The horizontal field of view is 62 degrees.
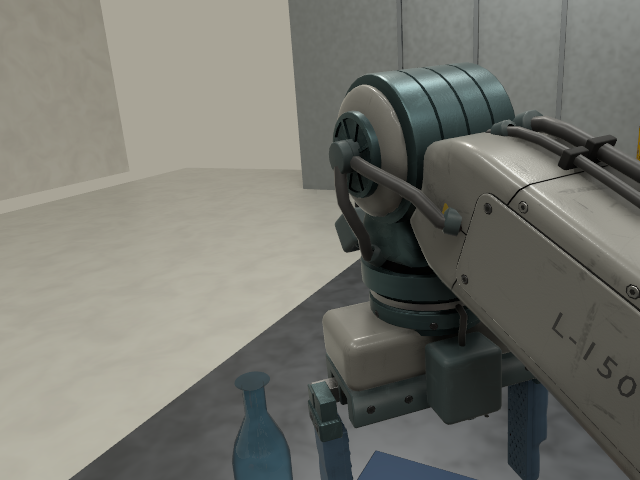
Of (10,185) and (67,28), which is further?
(67,28)

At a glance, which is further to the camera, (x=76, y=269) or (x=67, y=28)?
(x=67, y=28)

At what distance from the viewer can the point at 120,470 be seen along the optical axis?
79.9 cm

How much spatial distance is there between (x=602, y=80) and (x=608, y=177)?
240.56 inches

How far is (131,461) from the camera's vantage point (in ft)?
2.681

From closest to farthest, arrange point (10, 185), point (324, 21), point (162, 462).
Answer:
point (162, 462)
point (324, 21)
point (10, 185)

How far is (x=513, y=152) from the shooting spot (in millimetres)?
192

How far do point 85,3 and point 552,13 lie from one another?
7.765m

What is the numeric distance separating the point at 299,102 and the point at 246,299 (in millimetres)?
4054

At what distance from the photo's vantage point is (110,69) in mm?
9838

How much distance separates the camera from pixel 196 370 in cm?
284.5

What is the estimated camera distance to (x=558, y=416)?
84.9 cm

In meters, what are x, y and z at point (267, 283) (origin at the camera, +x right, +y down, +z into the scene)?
(-0.398, 0.330, 4.015)

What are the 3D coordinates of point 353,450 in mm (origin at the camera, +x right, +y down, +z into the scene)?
(51, 320, 806)

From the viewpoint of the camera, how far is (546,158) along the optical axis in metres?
0.190

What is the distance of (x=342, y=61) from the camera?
6.643 m

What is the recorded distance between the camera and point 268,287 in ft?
12.908

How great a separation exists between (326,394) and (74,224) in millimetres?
6746

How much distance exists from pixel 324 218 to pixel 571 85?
293.0 cm

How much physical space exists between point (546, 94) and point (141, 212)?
495.5 cm

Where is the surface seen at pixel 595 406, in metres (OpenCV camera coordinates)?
(0.086, 0.052, 0.165)

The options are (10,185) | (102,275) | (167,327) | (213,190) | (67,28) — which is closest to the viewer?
(167,327)

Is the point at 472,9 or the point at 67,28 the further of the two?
the point at 67,28
